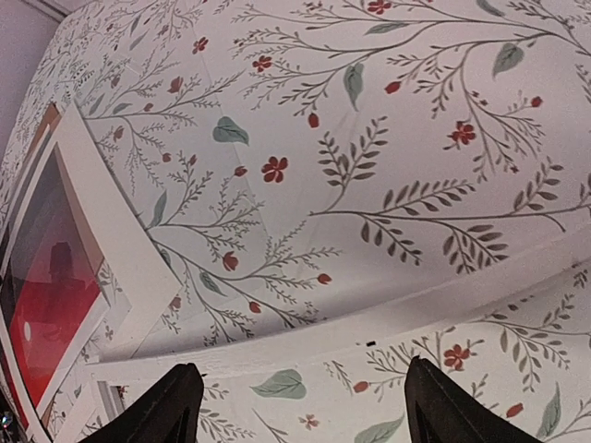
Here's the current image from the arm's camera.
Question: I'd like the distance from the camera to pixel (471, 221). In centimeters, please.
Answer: 13.9 cm

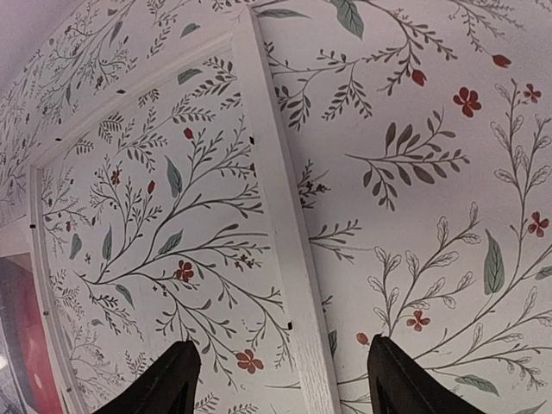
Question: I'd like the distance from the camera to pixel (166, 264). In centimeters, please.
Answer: 20.1 cm

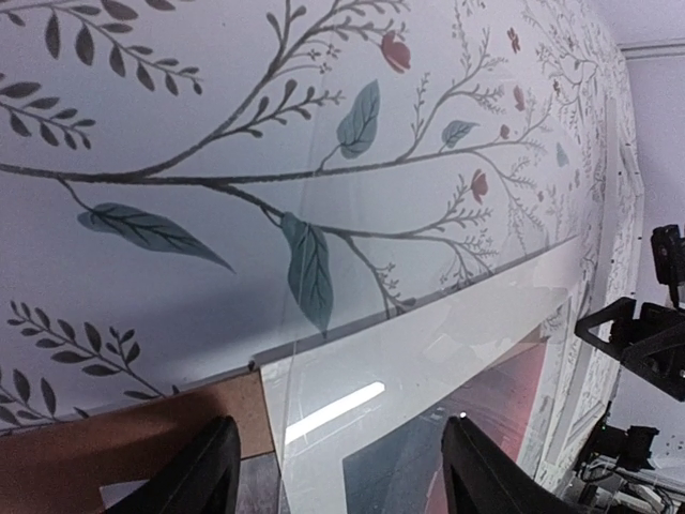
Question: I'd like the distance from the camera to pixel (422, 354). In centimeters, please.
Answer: 14.6 cm

